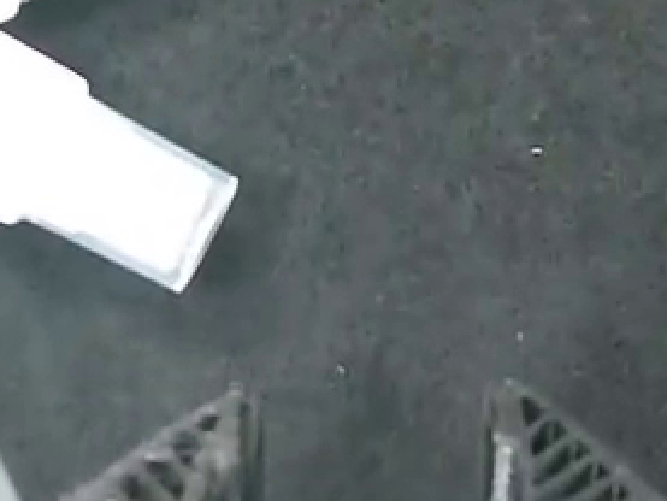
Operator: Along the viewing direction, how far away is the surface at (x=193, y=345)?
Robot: Approx. 0.162 meters
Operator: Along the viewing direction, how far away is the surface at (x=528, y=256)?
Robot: Approx. 0.176 meters
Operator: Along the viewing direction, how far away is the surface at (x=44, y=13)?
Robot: Approx. 0.170 meters
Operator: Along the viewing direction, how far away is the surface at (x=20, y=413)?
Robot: Approx. 0.155 meters
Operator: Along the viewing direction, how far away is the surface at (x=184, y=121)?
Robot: Approx. 0.170 meters
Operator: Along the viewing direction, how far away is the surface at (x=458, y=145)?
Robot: Approx. 0.179 meters
